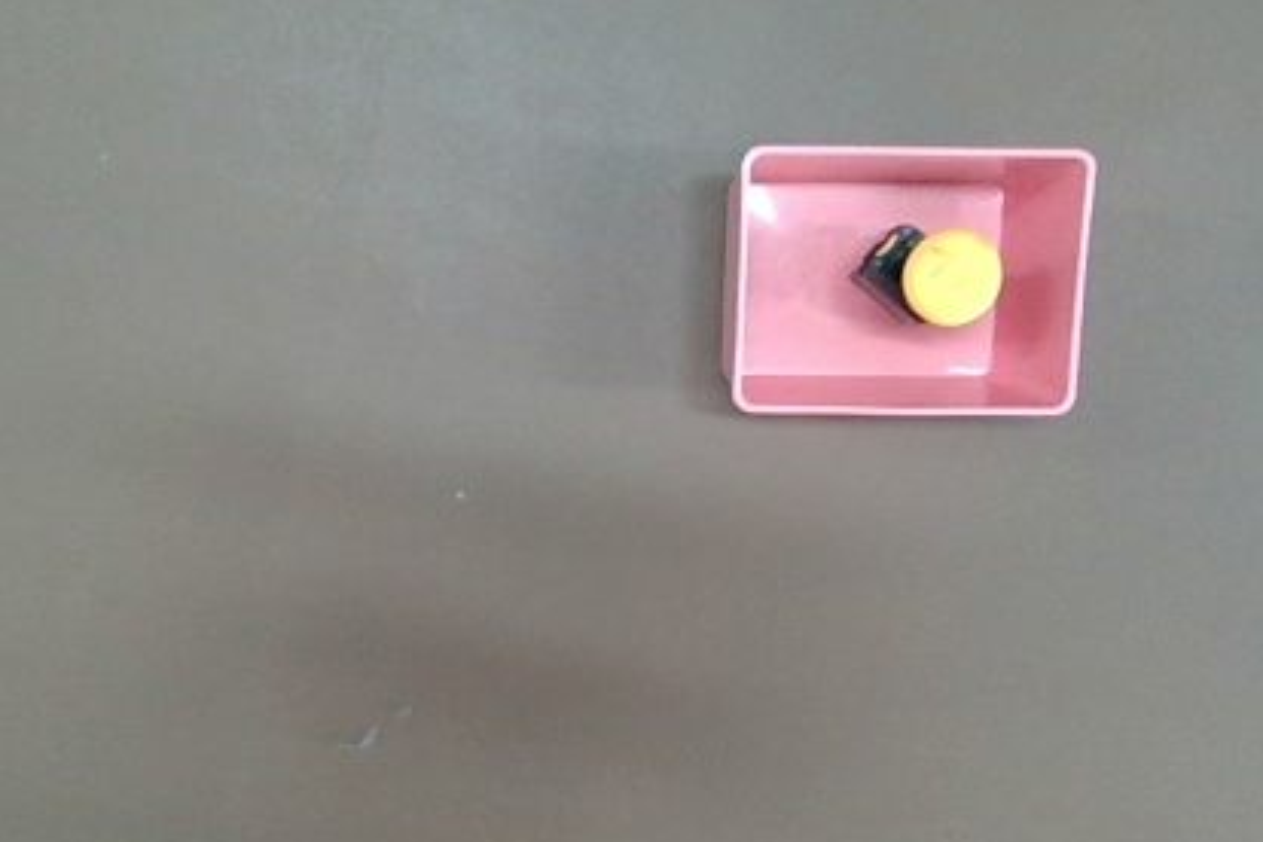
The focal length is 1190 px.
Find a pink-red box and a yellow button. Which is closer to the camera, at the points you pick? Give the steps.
Pink-red box: at (813, 349), depth ≈ 55.5 cm
Yellow button: at (950, 276), depth ≈ 47.0 cm
Compare the depths: 47.0 < 55.5
Closer: yellow button
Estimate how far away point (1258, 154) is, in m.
0.540
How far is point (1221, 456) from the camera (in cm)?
56.5
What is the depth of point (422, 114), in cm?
54.2
